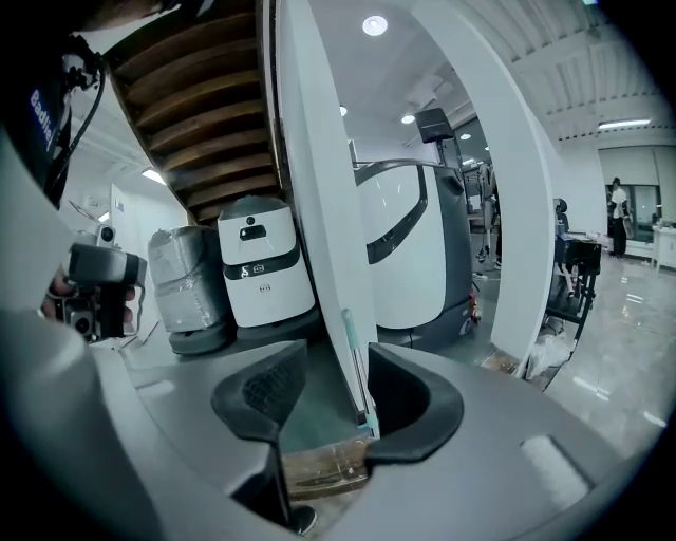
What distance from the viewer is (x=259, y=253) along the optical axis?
94.5 cm

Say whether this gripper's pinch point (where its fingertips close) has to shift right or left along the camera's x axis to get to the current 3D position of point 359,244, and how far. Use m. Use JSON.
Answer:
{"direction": "right", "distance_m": 0.060}

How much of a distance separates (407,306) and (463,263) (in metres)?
0.415

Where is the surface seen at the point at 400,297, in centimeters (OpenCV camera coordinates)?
(29.5, 15.8, 70.7)

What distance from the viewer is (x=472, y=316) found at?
80.2 cm

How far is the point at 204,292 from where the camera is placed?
104.7cm

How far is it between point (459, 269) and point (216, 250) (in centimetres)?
185.7

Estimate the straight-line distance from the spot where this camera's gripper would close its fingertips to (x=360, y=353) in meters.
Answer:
0.311

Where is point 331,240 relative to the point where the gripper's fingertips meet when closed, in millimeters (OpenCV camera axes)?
(-8, -106, 257)

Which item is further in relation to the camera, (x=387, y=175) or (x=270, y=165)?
(x=270, y=165)

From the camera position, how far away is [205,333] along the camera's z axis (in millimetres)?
1010

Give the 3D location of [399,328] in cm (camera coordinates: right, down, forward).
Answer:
(30.8, 32.0, 73.0)

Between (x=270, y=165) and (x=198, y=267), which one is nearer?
(x=198, y=267)

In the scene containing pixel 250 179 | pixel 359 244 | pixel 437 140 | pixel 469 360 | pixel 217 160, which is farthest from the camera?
pixel 250 179

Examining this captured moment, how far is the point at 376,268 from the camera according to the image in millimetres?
729

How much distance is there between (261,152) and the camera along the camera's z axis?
1.406 m

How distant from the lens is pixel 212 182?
1.408 metres

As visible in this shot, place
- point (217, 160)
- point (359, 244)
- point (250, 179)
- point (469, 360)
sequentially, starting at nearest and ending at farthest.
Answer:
point (359, 244), point (469, 360), point (217, 160), point (250, 179)

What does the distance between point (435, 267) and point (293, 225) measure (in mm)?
945

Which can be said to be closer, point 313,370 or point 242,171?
point 313,370

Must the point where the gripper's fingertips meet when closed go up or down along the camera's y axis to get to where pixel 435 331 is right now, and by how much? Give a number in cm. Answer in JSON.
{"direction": "down", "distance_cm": 30.4}

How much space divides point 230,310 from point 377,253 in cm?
138.0

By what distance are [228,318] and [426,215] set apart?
164.9 cm

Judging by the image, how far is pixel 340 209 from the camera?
359mm

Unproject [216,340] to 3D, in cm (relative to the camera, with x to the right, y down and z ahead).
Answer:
(-98.1, 62.4, 103.2)

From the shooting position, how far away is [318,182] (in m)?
0.338

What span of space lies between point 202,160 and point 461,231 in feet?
7.269
